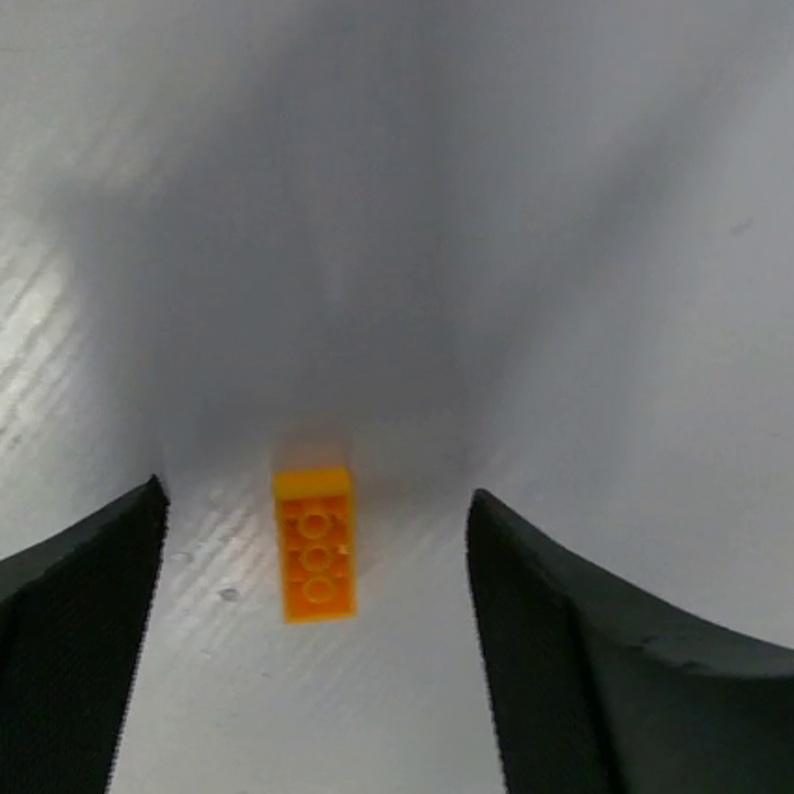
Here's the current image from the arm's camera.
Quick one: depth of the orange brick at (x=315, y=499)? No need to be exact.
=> 15 centimeters.
